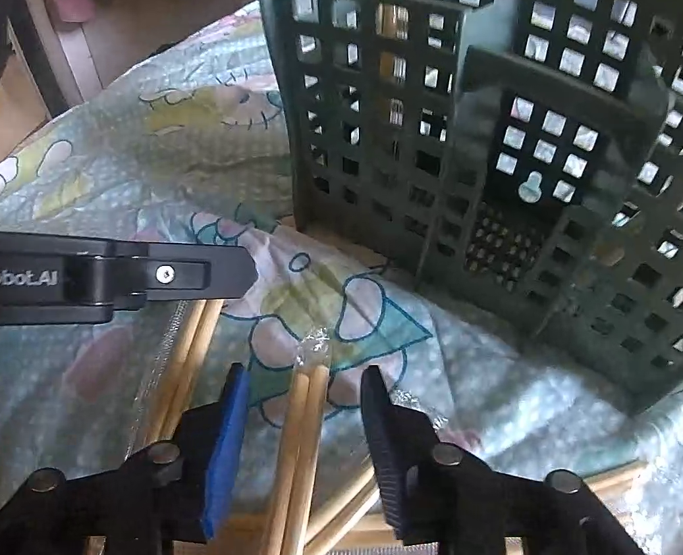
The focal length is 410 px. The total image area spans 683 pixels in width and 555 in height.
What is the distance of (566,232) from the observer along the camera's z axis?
0.10m

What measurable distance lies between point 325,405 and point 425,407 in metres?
0.03

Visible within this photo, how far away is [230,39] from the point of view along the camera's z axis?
31.7 cm

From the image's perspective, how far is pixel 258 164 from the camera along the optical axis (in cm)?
20.1

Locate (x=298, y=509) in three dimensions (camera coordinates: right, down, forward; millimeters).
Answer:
(-11, 64, 98)

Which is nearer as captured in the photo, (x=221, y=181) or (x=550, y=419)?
(x=550, y=419)

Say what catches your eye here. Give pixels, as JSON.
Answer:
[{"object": "dark green slotted utensil basket", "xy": [556, 161]}]

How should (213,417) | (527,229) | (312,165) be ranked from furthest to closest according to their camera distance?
(312,165) > (527,229) > (213,417)

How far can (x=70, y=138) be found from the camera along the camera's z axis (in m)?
0.23

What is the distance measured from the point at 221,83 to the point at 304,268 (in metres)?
0.18

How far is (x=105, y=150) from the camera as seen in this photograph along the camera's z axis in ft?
0.72

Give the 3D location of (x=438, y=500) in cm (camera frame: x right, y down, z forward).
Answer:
(1.9, 4.1, 6.6)

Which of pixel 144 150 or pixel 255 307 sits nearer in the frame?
pixel 255 307

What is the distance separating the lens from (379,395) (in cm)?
10.2

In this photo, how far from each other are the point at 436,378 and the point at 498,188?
0.07 metres

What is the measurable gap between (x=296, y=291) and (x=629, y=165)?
0.12 m

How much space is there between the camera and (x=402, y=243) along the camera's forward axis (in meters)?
0.15

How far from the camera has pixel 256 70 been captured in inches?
10.65
